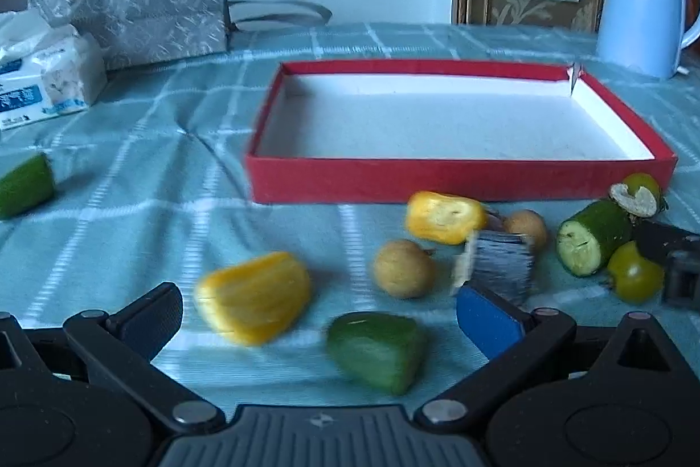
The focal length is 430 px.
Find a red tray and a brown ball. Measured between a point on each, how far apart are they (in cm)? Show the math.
Red tray: at (457, 175), depth ≈ 25.2 cm
Brown ball: at (404, 268), depth ≈ 18.9 cm
Gap in the image plane ≈ 6.3 cm
Depth gap = 25.2 - 18.9 = 6.3 cm
Distance = √(gap in the image plane² + depth gap²) = √(6.3² + 6.3²) = 8.9 cm
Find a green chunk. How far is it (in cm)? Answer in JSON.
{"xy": [378, 350], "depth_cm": 14.6}
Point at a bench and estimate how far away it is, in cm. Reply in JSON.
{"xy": [439, 44], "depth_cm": 57.3}
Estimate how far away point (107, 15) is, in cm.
49.4
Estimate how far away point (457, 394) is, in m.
0.064
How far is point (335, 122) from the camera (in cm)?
35.7
